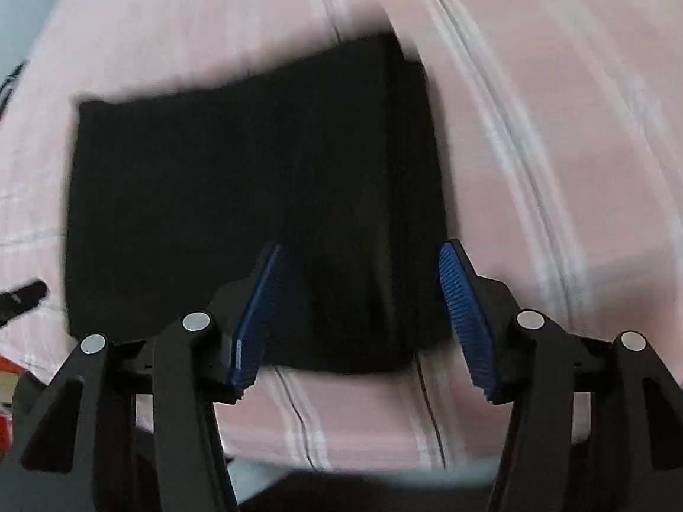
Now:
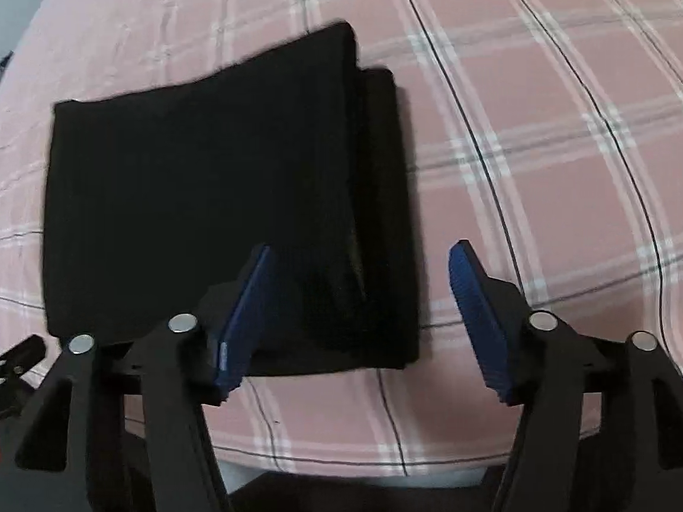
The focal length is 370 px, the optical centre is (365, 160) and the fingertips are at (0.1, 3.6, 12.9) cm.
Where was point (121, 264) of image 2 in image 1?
[143, 261]
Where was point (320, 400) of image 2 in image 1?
[355, 393]
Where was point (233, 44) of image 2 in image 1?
[256, 39]
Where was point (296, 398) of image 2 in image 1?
[330, 392]
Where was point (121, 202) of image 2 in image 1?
[146, 199]
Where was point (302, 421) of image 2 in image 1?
[336, 415]
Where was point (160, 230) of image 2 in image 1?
[187, 225]
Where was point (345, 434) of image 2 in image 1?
[382, 429]
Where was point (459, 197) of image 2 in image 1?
[497, 188]
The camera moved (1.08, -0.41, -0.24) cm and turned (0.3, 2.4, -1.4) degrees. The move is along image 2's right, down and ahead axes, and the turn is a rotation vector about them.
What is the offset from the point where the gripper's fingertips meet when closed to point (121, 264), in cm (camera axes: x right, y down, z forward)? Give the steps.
Match in image 1: (143, 261)
Lens distortion: too large to triangulate
Depth ≈ 23.5 cm
Right of the camera ≈ -19.1 cm
Down from the camera ≈ 8.1 cm
From the fingertips = (right, down, depth) - fingertips = (-19.1, 8.1, 23.5) - (0.1, 3.6, 12.9) = (-19.2, 4.5, 10.6) cm
Between the fingers? no
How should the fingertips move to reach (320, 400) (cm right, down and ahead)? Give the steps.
Match in image 1: (355, 393)
Lens distortion: too large to triangulate
Depth ≈ 17.3 cm
Right of the camera ≈ -2.5 cm
Down from the camera ≈ 13.3 cm
From the fingertips = (right, down, depth) - fingertips = (-2.5, 13.3, 17.3) - (0.1, 3.6, 12.9) = (-2.6, 9.7, 4.4) cm
Between the fingers? no
